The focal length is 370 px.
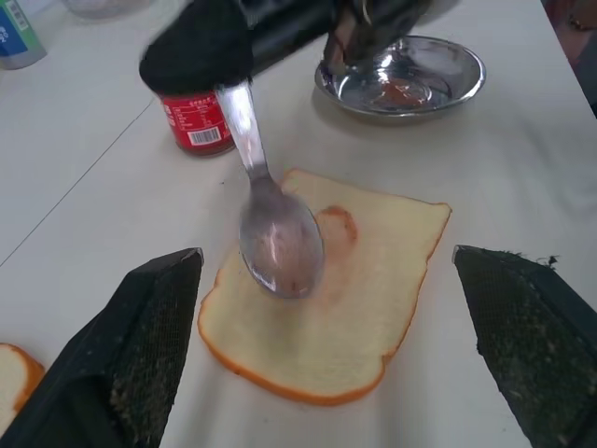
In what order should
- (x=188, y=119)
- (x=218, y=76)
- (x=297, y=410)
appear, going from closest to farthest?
(x=218, y=76), (x=297, y=410), (x=188, y=119)

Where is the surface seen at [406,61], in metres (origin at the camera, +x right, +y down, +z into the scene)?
(0.103, -0.158, 0.347)

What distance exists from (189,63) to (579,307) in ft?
0.368

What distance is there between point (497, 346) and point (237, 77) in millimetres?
101

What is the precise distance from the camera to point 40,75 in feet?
1.505

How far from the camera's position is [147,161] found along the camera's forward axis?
1.001 ft

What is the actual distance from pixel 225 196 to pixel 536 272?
0.219m

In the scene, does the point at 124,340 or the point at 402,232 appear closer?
the point at 124,340

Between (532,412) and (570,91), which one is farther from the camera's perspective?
(570,91)

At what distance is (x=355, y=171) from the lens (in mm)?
267

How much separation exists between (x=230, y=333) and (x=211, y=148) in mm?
162

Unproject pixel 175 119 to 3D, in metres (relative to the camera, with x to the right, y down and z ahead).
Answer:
(-0.091, -0.080, 0.273)

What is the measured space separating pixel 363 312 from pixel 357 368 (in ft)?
0.094

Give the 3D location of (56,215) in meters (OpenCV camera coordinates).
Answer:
(-0.181, -0.009, 0.273)

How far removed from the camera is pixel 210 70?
0.359 feet

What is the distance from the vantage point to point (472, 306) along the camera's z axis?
3.67 inches

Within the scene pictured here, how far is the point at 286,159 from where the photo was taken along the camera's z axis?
0.938ft

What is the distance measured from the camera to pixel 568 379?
61mm

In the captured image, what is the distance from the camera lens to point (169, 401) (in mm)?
75

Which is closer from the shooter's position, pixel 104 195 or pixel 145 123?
pixel 104 195

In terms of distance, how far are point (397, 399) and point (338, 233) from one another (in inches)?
3.65

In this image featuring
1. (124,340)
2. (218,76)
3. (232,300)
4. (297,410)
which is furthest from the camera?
(232,300)

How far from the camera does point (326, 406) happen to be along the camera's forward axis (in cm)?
16.3
